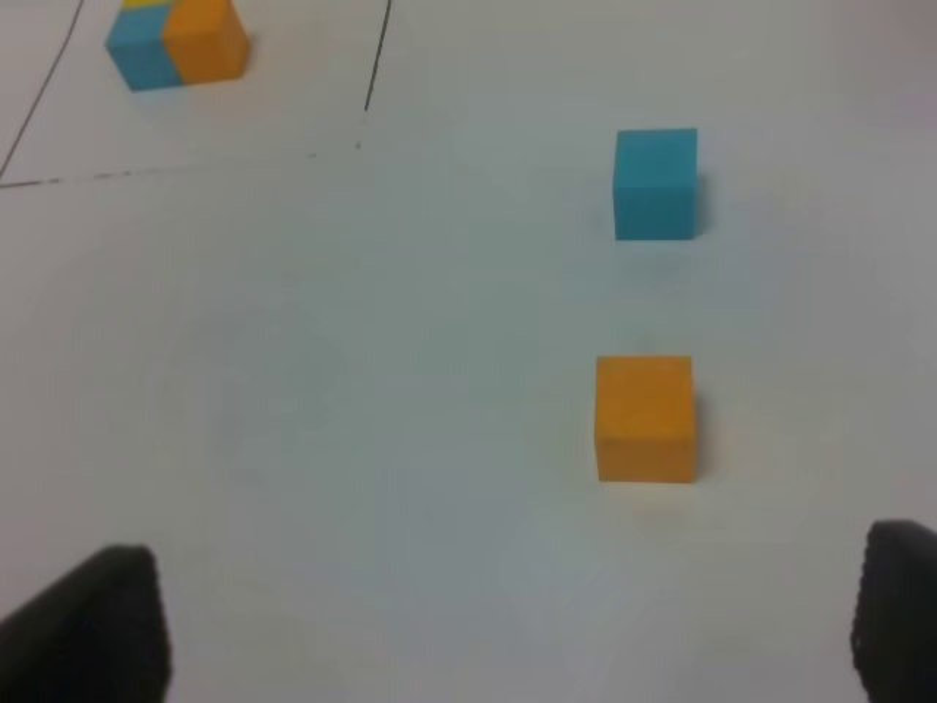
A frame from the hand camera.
Q1. How far away is the blue cube at (656, 182) from the hand's fingertips in cm? Return JSON.
A1. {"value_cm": 34.7}

Q2. how far ahead along the gripper direction is the orange cube at (644, 416)
[cm] Return JSON.
A2. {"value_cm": 22.4}

Q3. is it lined up with the orange cube at (644, 416) within 5 cm or not
Return JSON.
A3. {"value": false}

